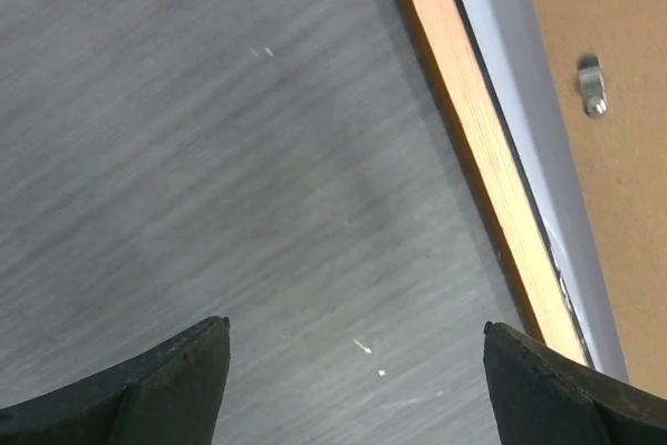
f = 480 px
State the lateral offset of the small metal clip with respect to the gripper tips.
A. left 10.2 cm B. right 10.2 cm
B
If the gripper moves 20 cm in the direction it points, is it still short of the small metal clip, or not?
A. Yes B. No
B
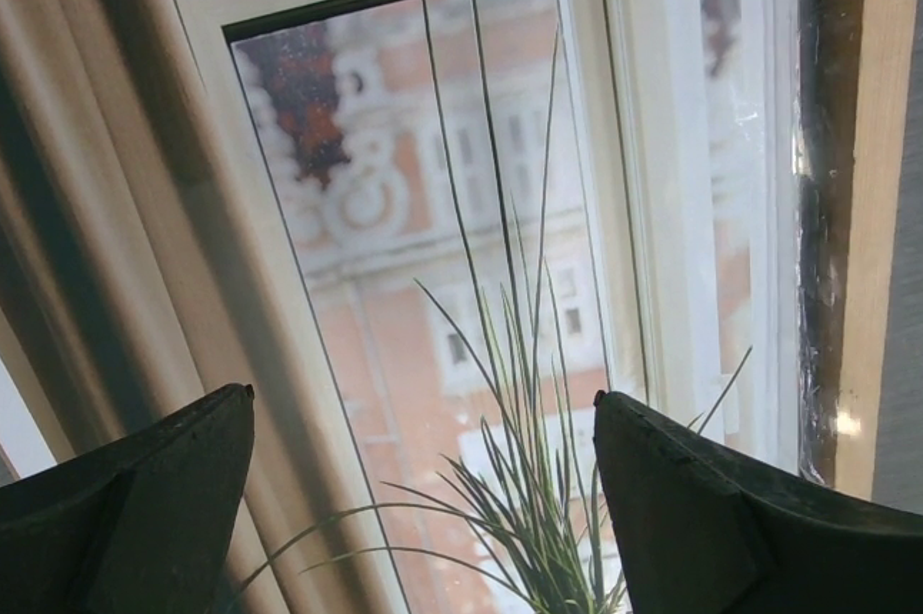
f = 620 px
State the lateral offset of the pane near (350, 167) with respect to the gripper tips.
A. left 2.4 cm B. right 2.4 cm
A
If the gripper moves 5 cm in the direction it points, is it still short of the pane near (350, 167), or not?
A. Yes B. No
A
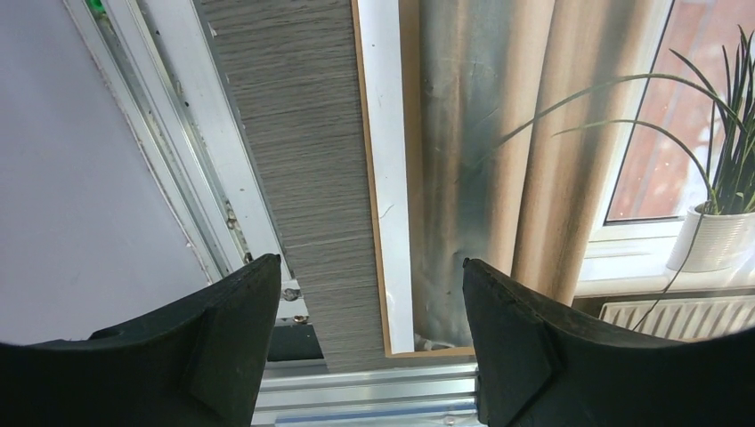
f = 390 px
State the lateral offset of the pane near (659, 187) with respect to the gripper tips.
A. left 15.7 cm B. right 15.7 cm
B
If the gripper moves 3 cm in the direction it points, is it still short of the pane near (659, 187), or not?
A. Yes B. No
A
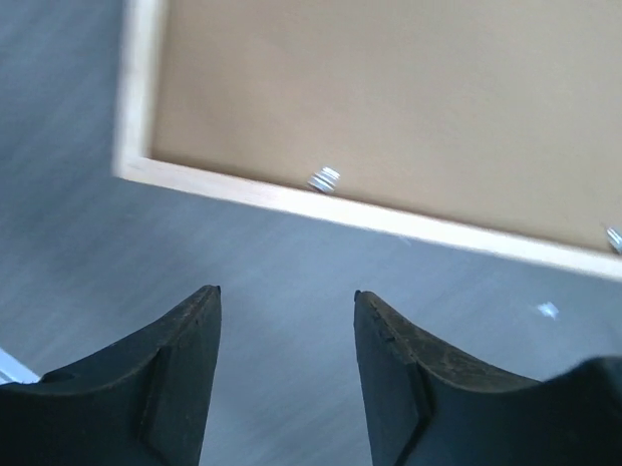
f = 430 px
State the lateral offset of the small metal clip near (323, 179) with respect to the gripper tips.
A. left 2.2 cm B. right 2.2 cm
B
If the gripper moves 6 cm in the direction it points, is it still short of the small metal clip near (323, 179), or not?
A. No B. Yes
B
